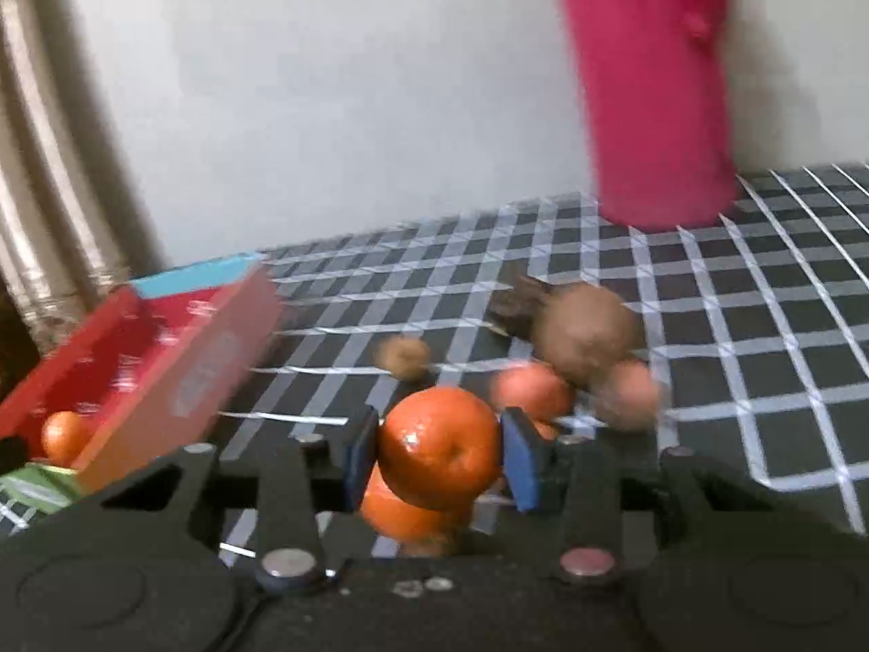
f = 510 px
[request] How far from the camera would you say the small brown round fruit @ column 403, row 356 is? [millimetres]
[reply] 288 millimetres, roughly.
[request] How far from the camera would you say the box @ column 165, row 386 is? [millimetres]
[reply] 264 millimetres, roughly.
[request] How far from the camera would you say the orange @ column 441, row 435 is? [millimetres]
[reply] 119 millimetres, roughly.
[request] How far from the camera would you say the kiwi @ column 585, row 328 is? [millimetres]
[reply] 231 millimetres, roughly.
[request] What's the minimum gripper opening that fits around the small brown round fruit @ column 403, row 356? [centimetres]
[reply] I'd estimate 3.2 centimetres.
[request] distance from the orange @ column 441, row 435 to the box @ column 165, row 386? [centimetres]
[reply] ~21.9 centimetres
